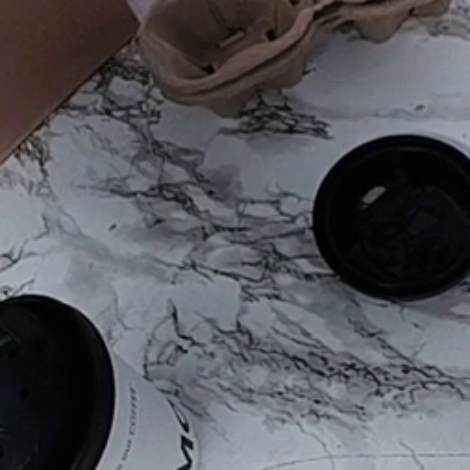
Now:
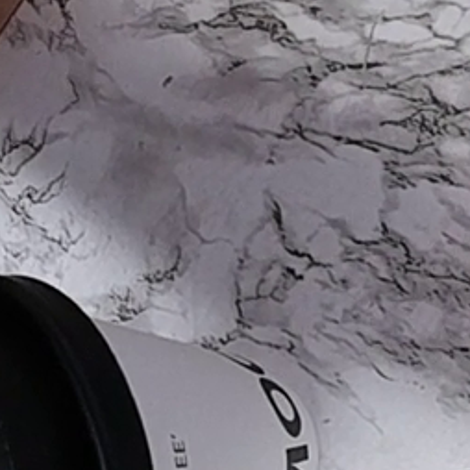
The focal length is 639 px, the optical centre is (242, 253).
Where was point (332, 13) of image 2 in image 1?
[221, 195]
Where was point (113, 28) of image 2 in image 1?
[78, 187]
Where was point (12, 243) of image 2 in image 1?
out of view
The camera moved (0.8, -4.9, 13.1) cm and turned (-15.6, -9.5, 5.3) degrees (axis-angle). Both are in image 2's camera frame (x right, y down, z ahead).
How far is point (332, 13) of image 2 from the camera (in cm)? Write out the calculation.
Match in image 1: (221, 195)
Lens distortion: too large to triangulate
Depth by eye: about 21.9 cm
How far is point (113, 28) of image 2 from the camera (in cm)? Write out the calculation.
Match in image 1: (78, 187)
Lens distortion: too large to triangulate
Depth by eye: about 27.5 cm
